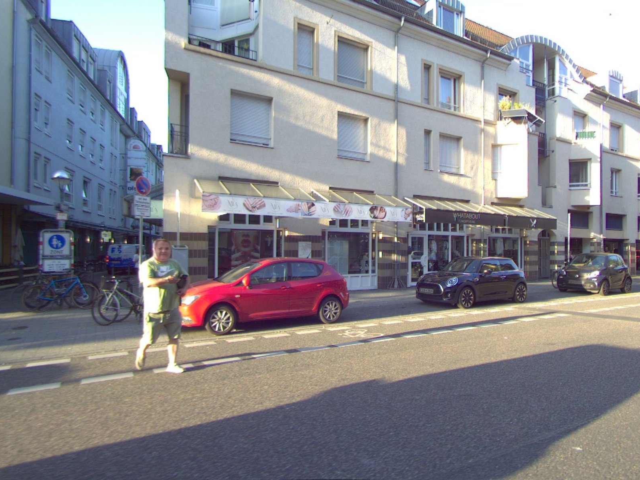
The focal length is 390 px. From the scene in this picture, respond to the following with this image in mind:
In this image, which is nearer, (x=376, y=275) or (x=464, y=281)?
(x=464, y=281)

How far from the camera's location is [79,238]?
30016mm

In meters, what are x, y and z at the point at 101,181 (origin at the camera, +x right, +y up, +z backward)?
(-17.73, 4.54, -32.69)

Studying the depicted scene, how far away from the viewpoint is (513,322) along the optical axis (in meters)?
8.18

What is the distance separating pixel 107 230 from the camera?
35.7 meters

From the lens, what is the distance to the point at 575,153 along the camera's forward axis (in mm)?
21694

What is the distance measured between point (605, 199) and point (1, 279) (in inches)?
1292

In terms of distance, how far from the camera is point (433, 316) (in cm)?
912

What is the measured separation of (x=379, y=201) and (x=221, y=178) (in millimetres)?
6229

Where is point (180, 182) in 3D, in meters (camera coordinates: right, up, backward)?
(-4.18, 1.65, -11.97)

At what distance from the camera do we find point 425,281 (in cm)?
1152

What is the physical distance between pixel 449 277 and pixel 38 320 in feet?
33.0

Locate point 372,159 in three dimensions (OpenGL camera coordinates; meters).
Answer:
(2.06, 3.01, -15.30)

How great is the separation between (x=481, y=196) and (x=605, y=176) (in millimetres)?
11543

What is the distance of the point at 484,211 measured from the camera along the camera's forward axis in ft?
54.4

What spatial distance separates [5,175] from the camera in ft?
64.9

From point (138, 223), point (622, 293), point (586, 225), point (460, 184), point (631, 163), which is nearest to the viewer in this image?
point (622, 293)

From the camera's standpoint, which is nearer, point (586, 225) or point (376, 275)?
point (376, 275)

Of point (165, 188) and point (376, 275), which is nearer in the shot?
point (165, 188)

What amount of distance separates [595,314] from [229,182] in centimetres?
1069

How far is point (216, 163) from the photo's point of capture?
1250 cm

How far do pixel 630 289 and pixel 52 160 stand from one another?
30.1 metres

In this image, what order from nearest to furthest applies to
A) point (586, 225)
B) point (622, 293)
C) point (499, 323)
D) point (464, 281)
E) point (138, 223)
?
point (499, 323) < point (464, 281) < point (622, 293) < point (586, 225) < point (138, 223)
